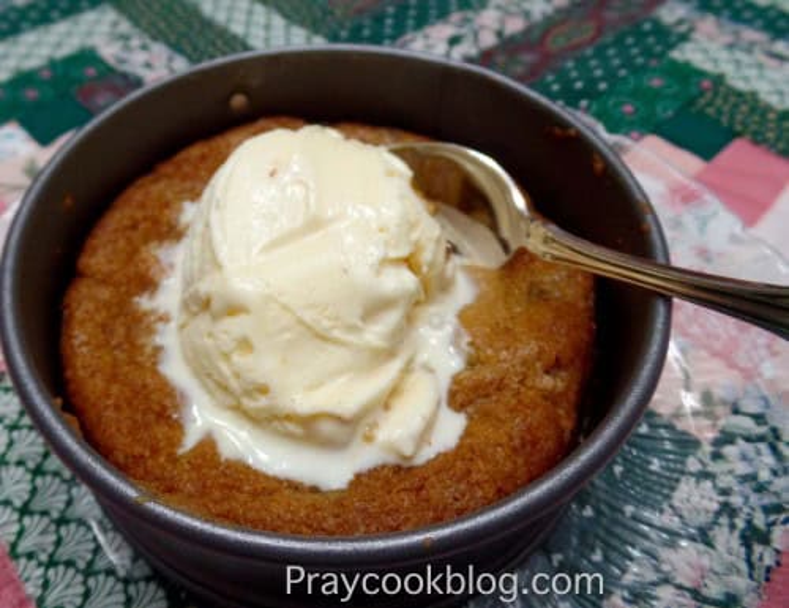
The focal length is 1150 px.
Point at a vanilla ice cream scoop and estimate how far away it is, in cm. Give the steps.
Position in the image: (314, 310)
Opposite edges: (286, 130), (343, 484)
Apparent span = sqrt((343 - 286)**2 + (484 - 130)**2) = 359 px
Physical span ~ 6.2 cm
Depth = focal length * physical span / apparent span = 1150 * 6.2 / 359 = 19.9 cm
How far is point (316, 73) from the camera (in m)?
0.249
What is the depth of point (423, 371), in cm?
20.3
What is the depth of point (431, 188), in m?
0.239
